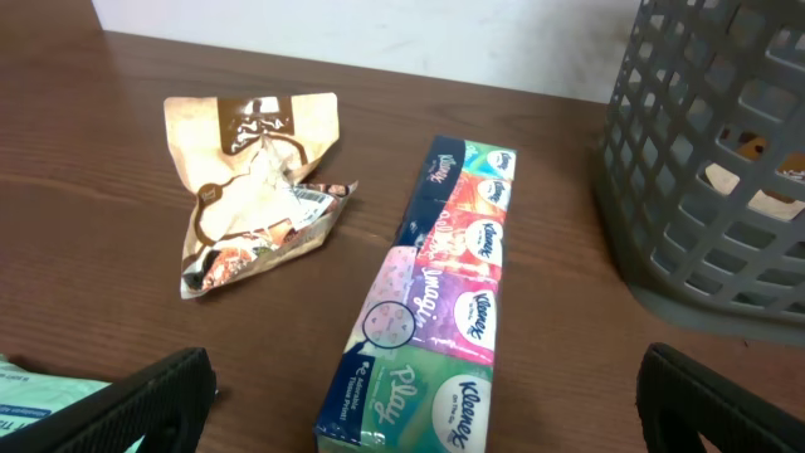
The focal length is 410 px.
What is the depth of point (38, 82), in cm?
48.3
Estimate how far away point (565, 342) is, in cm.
27.7
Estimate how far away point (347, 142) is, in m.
0.440
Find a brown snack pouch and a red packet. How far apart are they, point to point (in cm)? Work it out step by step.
Brown snack pouch: pixel (249, 144), depth ≈ 38.2 cm
Red packet: pixel (462, 249), depth ≈ 24.9 cm
Offset across the image ≈ 20.3 cm
Depth offset = 38.2 - 24.9 = 13.3 cm
Distance = √(offset across the image² + depth offset²) = √(20.3² + 13.3²) = 24.3 cm
